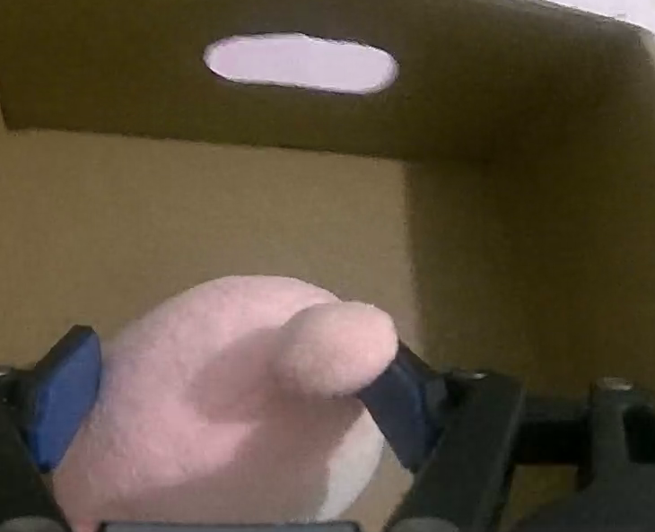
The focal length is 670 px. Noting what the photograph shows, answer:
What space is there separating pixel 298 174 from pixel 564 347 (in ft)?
0.488

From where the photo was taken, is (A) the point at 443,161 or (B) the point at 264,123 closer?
(B) the point at 264,123

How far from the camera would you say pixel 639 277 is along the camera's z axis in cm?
25.4

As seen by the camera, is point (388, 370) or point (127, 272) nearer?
point (388, 370)

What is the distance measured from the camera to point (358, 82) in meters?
0.282

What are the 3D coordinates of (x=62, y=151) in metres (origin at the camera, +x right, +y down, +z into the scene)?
(-0.120, -0.051, 0.283)

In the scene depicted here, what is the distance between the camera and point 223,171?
302 mm

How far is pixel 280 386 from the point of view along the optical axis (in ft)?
0.412

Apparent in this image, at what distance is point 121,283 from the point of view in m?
0.269

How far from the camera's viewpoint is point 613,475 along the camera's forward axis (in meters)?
0.075

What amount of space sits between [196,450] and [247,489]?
0.013 m

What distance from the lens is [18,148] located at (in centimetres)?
27.7

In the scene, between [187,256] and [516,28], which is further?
[187,256]

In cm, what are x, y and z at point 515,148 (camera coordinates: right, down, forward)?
(9.6, -5.7, 32.6)

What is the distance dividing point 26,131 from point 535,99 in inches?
9.31

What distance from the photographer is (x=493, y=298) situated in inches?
12.30

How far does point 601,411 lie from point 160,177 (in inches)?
9.44
